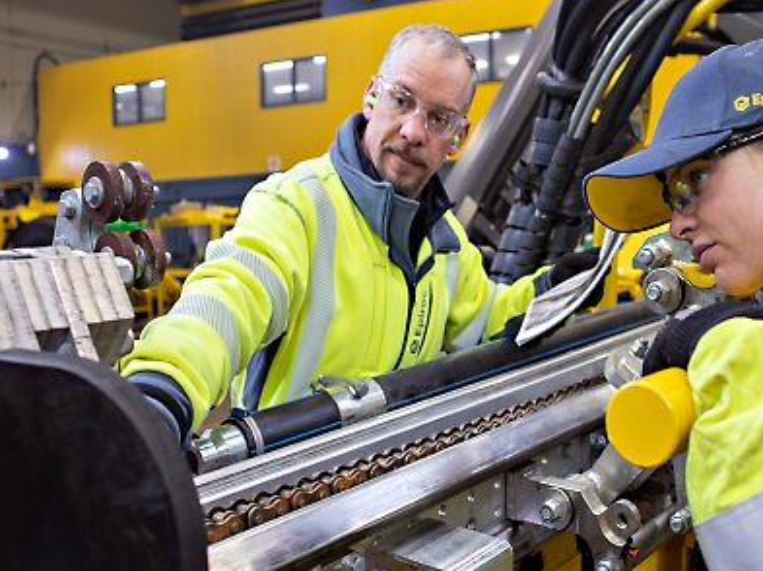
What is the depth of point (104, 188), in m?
0.990
